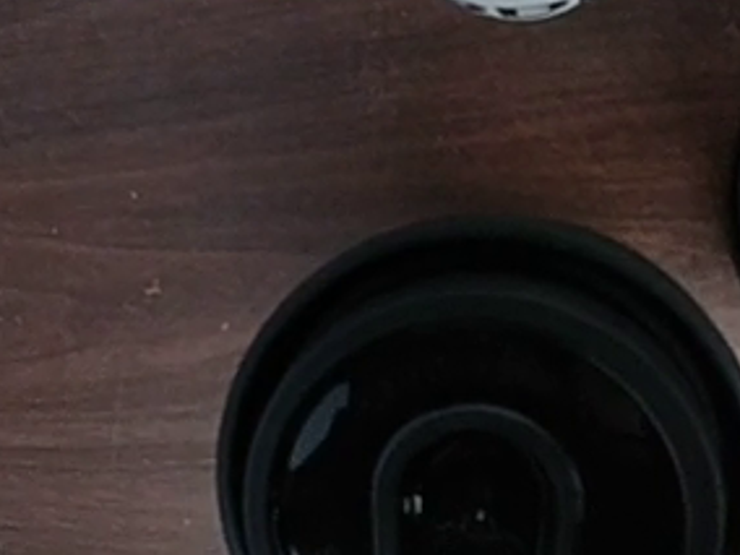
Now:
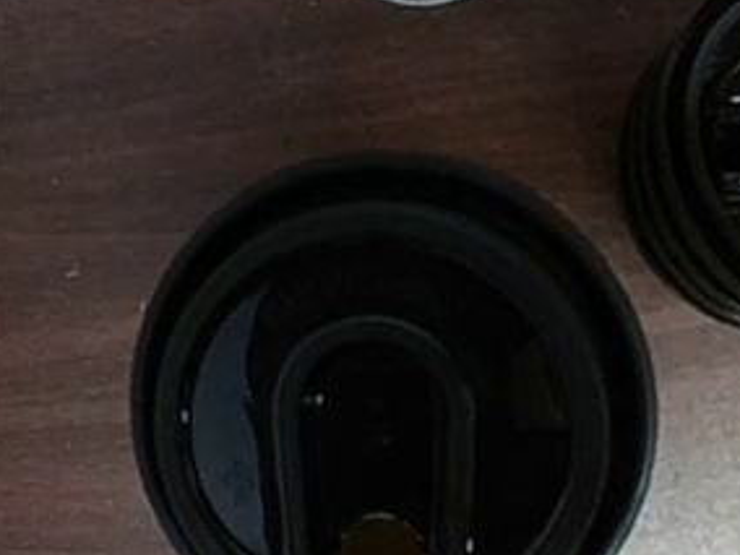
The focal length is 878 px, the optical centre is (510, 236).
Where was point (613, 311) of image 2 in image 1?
[732, 394]
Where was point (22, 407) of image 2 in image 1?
[99, 423]
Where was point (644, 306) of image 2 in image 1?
out of view
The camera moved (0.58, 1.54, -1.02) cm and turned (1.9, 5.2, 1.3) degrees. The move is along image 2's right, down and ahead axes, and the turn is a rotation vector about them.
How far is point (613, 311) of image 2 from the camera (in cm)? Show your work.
Same point in image 1: (732, 394)
Lens distortion: too large to triangulate
Depth by eye: about 13.9 cm
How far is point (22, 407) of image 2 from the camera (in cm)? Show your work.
Same point in image 1: (99, 423)
Lens distortion: too large to triangulate
Depth by eye: about 24.9 cm
